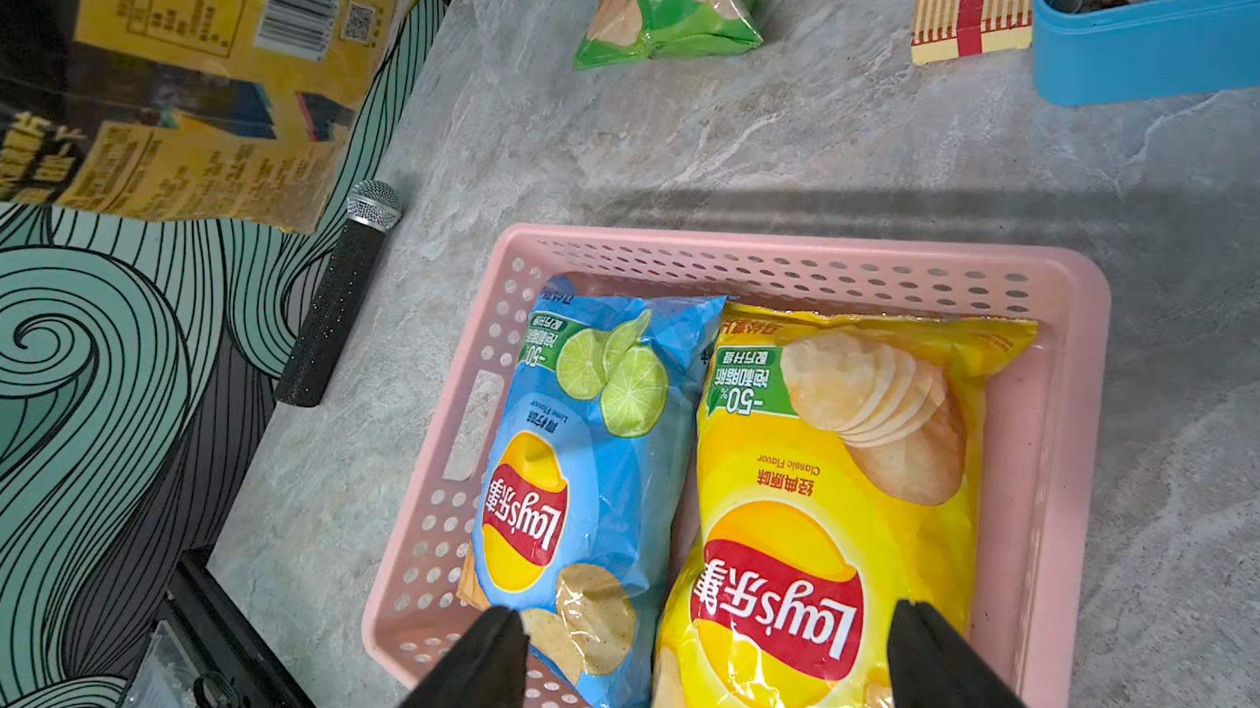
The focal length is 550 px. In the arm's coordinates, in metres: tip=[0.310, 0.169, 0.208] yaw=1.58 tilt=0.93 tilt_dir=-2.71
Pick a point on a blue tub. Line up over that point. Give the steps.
Blue tub: pixel (1254, 42)
Where the gripper would land: (877, 585)
Error right in the picture ≈ 0.171 m
Error up in the picture ≈ 0.201 m
Picture right, in the arm's axes = (cos(yaw), sin(yaw)) = (cos(1.58), sin(1.58)) = (-0.009, 1.000)
Picture up, in the arm's axes = (-sin(yaw), cos(yaw)) = (-1.000, -0.009)
Move = error right × picture right + error up × picture up = 0.171 × (-0.009, 1.000) + 0.201 × (-1.000, -0.009) = (-0.203, 0.169) m
Goal = tip + move = (0.310, 0.169) + (-0.203, 0.169) = (0.107, 0.338) m
Length of the move = √((-0.203)² + 0.169²) = 0.264 m
Lined up already (within 0.02 m)? 0.264 ≥ 0.02, so no
